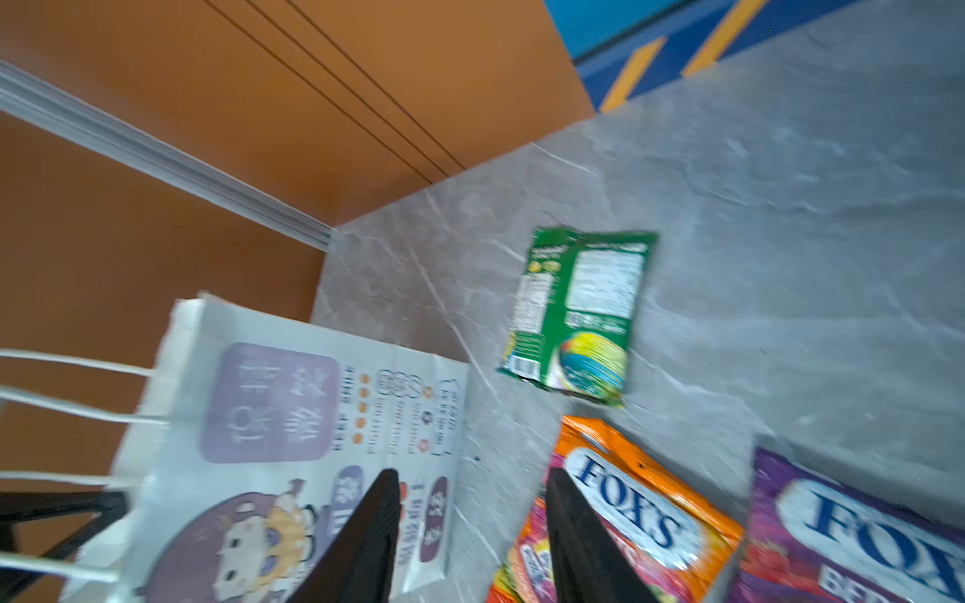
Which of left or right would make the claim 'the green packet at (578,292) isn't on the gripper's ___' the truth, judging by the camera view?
Left
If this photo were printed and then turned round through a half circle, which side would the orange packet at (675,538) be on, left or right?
Left
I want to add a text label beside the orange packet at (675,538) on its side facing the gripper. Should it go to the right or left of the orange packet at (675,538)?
Left
